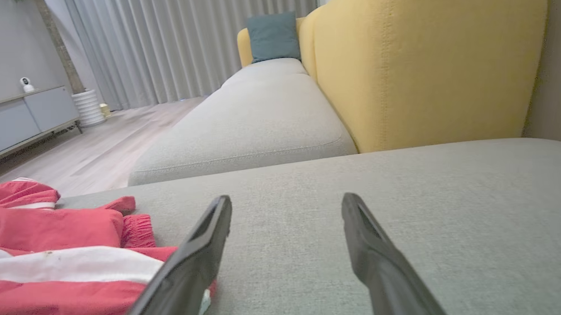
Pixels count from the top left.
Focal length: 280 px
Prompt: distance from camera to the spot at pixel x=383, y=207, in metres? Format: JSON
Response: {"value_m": 0.28}

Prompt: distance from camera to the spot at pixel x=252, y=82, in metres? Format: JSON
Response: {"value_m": 1.41}

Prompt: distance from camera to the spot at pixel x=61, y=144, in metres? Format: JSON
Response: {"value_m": 2.54}

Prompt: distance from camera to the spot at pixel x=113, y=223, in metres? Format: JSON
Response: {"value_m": 0.24}

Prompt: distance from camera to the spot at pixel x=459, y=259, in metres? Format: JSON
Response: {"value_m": 0.20}

